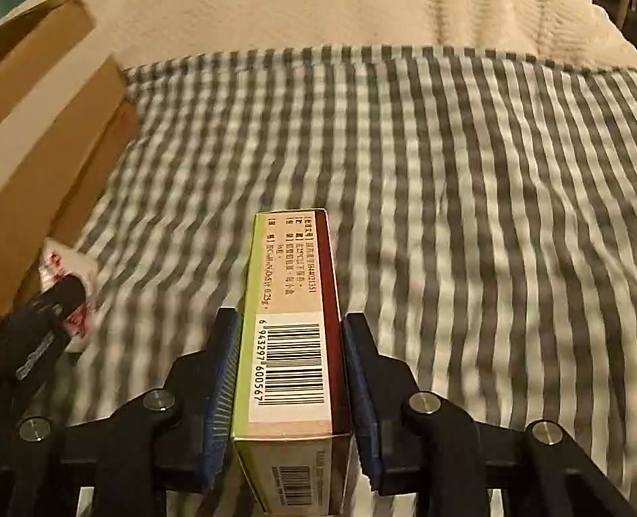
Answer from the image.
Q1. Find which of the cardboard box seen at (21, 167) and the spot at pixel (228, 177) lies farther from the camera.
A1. The spot at pixel (228, 177)

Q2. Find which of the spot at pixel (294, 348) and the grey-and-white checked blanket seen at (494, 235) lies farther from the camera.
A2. The grey-and-white checked blanket seen at (494, 235)

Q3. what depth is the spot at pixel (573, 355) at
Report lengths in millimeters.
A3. 188 mm

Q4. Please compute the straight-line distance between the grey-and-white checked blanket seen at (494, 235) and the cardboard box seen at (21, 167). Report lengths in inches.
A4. 12.0 in

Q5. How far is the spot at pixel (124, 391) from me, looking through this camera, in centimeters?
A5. 22.4 cm

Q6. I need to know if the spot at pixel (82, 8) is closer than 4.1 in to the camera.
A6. No

